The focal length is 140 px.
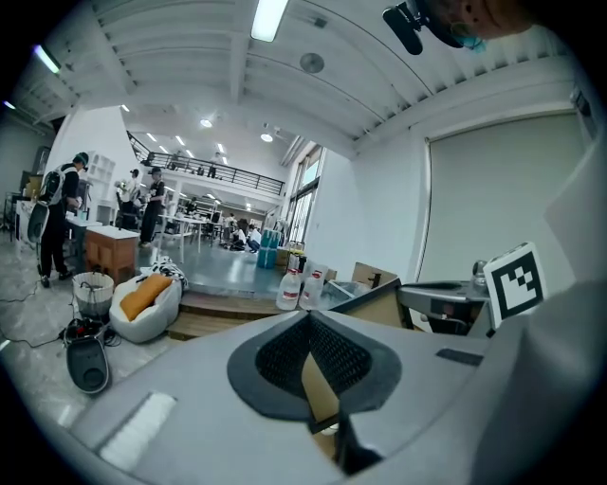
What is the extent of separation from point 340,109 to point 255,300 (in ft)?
9.051

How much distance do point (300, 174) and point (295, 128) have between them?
4.940m

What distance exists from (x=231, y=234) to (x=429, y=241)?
5549 mm

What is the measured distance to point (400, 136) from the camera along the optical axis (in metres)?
1.313

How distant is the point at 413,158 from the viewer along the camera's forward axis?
3.845 feet

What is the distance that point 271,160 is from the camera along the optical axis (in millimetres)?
6847

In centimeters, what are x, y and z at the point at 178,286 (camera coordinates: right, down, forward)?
(-126.7, 49.0, 111.4)

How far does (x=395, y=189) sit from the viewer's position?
137.2 cm

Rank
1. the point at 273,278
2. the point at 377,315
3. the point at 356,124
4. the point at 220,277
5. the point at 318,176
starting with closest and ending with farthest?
the point at 377,315 < the point at 356,124 < the point at 220,277 < the point at 273,278 < the point at 318,176

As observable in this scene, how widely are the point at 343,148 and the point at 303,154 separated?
4592mm

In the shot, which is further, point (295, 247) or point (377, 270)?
point (295, 247)

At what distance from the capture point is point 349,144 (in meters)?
2.014

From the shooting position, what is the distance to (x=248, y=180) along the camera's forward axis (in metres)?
6.598

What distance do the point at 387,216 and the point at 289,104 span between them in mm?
1955

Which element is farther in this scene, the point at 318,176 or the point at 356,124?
the point at 318,176

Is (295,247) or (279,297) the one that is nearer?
(279,297)

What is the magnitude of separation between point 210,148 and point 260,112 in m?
6.178

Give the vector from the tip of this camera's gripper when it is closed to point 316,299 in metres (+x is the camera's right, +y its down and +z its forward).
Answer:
(0.134, 0.785, 1.725)

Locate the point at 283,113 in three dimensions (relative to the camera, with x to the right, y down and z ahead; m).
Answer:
(-0.311, -1.714, 1.589)

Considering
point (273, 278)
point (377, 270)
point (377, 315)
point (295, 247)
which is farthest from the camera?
point (295, 247)

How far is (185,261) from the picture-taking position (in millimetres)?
2103

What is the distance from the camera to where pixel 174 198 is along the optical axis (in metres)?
5.134

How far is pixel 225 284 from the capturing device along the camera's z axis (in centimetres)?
177.1

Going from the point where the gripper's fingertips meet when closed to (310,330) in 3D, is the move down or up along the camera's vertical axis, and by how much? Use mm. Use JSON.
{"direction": "down", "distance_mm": 18}

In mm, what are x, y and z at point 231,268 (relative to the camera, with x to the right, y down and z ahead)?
(-1410, 592, 2532)

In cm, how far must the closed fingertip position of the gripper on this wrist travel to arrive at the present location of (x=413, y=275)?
149.9

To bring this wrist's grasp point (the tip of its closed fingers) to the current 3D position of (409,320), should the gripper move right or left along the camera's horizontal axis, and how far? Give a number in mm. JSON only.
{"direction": "right", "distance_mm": 158}
